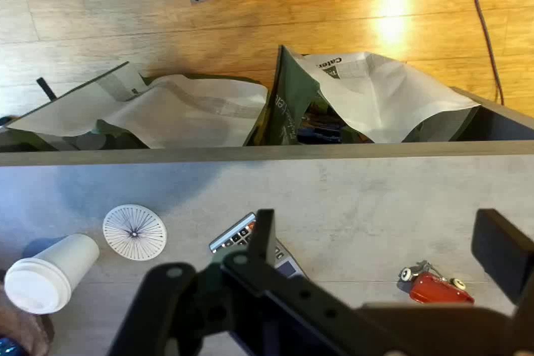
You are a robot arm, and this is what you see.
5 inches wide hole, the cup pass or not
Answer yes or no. yes
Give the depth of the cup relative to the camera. about 19.7 inches
